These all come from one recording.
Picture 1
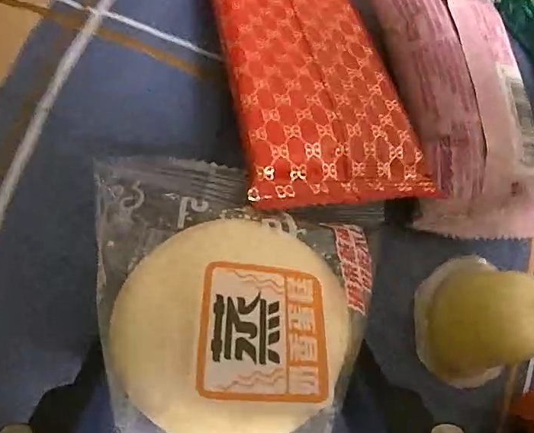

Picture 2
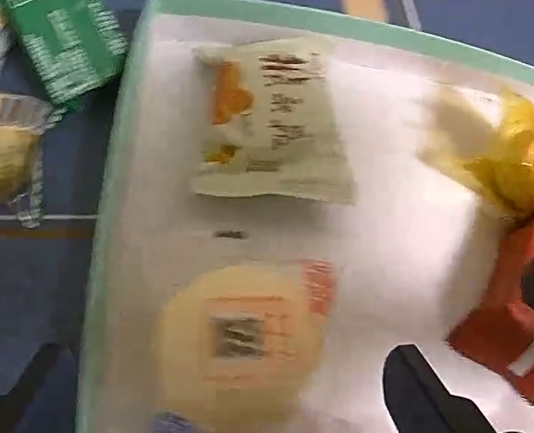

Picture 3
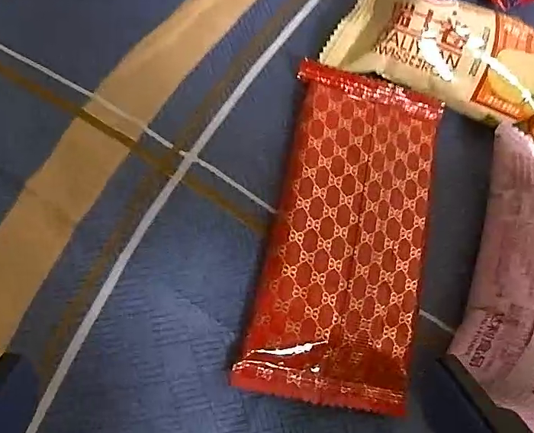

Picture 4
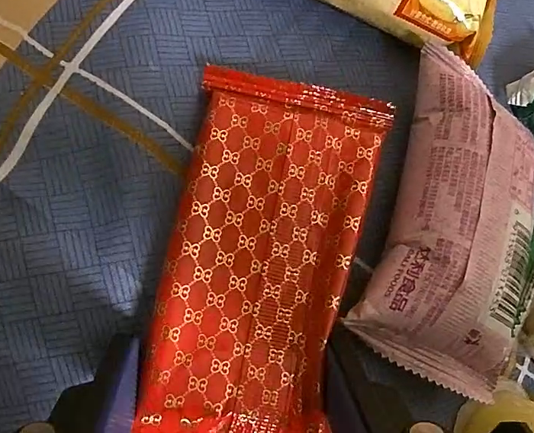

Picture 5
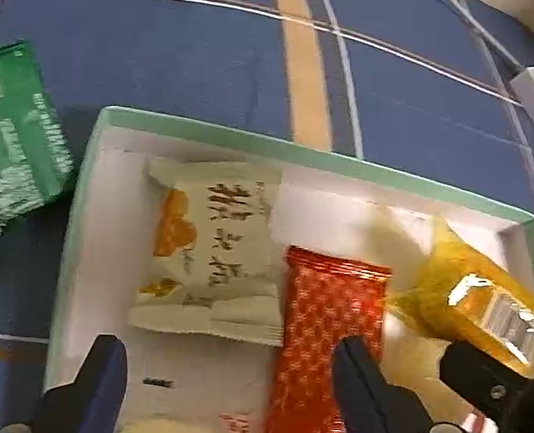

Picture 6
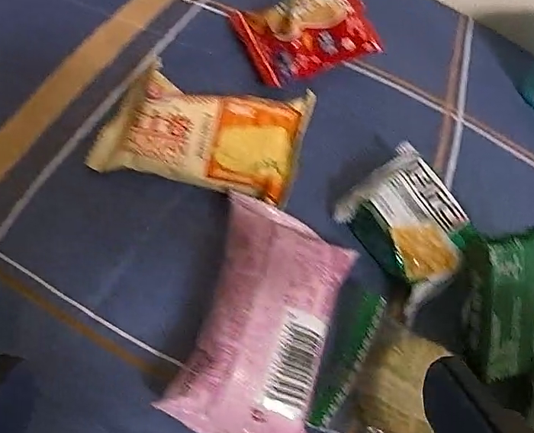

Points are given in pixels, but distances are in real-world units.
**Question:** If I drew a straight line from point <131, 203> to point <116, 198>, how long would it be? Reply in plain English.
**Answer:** Roughly 0.3 inches.

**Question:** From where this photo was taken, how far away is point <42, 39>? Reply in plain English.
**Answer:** That's 10.6 inches.

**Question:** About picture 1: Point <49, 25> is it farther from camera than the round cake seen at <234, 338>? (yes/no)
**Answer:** Yes

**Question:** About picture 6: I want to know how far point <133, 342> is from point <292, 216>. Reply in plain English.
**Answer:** My estimate is 3.6 inches.

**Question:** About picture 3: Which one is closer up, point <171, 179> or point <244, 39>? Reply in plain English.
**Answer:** Point <171, 179> is nearer.

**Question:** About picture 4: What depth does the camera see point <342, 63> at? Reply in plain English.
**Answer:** 6.4 inches from the camera.

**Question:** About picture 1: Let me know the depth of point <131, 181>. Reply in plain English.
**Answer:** The depth is 4.7 inches.

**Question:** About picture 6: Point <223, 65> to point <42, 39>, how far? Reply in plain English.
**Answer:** Somewhere around 4.9 inches.

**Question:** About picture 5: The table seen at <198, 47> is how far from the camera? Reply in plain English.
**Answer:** It's about 10.8 inches away.

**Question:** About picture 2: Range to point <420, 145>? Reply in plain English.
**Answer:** I'd say 9.0 inches.

